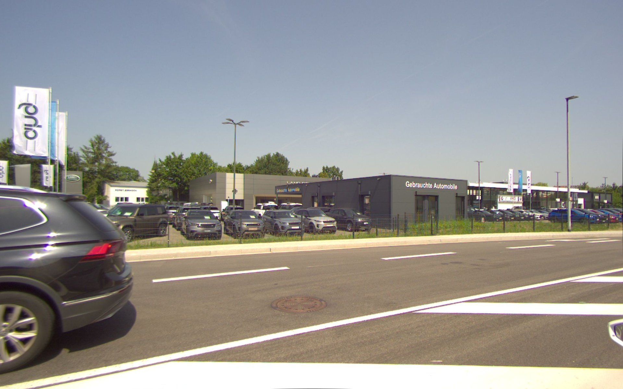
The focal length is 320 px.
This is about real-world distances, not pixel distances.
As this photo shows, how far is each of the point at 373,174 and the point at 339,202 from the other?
5.24 meters

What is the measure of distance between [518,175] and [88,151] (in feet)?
304

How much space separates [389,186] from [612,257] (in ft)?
53.9

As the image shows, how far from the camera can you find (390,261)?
8336 mm

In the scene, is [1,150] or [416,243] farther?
[1,150]

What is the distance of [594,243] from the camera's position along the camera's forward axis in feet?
42.8

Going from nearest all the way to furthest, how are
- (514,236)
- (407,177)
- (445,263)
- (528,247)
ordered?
1. (445,263)
2. (528,247)
3. (514,236)
4. (407,177)

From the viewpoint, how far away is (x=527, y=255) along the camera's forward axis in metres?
9.35

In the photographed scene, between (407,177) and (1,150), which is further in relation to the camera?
(1,150)

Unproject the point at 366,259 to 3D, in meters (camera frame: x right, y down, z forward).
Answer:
(1.42, 1.63, 8.63)

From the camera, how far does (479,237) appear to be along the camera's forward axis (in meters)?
15.6

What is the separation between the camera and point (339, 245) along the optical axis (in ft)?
39.8

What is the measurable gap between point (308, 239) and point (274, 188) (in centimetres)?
3151

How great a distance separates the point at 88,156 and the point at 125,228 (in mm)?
89724

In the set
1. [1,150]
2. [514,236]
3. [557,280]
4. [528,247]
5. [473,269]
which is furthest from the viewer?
[1,150]

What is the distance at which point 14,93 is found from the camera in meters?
17.2

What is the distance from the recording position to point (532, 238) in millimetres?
15480

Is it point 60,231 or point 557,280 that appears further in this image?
point 557,280

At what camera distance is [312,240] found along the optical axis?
1270 cm

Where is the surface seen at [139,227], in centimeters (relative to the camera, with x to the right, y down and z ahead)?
(-186, 32, 340)

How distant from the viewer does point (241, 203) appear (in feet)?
171

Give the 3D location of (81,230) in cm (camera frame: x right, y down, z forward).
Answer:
(-237, 33, 326)

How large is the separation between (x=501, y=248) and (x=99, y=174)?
8897 cm
